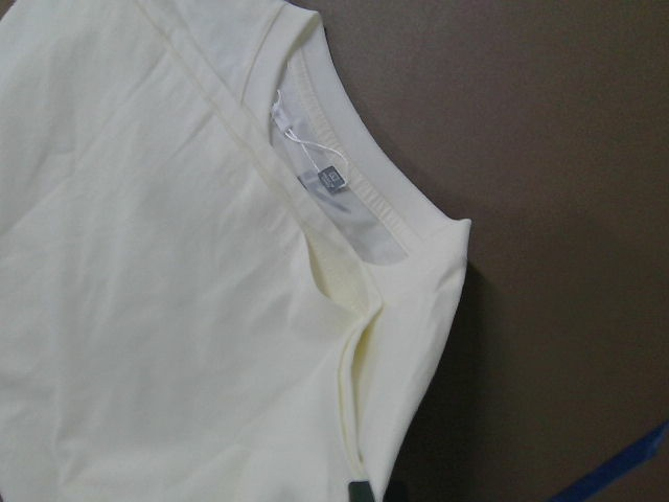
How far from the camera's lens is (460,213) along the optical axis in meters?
0.271

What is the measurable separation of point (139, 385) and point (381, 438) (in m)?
0.191

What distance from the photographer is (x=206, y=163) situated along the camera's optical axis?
12.06 inches

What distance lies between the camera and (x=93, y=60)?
1.072ft

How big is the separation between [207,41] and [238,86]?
3.7cm

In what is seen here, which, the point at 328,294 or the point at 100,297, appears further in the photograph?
the point at 100,297

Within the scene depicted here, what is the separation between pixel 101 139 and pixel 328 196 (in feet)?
0.533

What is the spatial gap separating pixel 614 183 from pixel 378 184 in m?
0.124

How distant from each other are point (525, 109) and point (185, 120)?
0.674ft

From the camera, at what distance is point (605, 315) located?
0.251 metres

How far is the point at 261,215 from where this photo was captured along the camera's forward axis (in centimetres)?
29.7

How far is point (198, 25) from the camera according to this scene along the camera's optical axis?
308mm

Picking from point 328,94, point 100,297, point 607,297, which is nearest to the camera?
point 607,297

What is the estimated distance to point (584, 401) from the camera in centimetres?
25.3

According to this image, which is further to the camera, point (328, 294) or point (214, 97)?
point (214, 97)

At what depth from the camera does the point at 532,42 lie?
10.42 inches

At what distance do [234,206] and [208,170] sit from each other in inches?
1.14

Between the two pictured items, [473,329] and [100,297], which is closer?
[473,329]

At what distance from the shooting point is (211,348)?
0.984 ft

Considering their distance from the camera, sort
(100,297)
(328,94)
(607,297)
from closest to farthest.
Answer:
(607,297)
(328,94)
(100,297)

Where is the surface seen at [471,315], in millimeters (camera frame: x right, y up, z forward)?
(75, -36, 268)

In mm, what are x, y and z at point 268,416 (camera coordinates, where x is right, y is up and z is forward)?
(-40, -99, 285)

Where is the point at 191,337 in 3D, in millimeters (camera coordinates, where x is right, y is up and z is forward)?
(-90, -55, 304)
